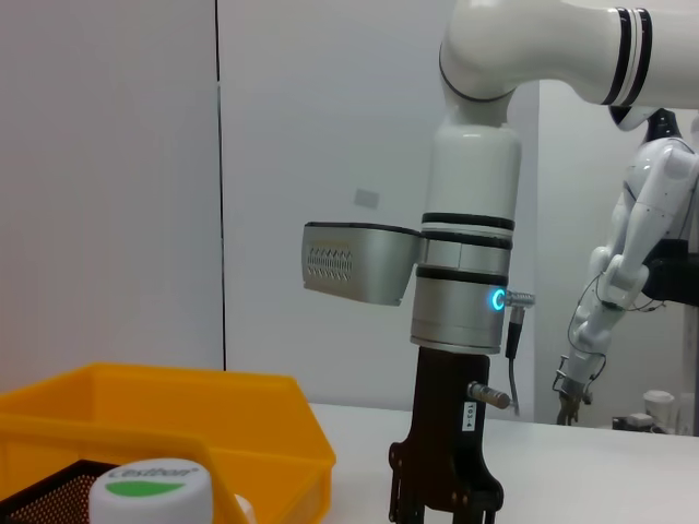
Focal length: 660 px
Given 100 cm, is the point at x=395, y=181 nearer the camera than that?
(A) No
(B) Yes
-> B
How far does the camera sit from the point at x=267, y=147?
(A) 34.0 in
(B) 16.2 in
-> A
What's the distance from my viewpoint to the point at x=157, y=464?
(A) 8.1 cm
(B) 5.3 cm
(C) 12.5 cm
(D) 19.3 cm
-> D
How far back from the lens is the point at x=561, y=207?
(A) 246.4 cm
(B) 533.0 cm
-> A
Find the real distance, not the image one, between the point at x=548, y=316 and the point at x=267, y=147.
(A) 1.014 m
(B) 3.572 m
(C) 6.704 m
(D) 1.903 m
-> D
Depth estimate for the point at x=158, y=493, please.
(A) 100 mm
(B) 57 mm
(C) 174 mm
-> C
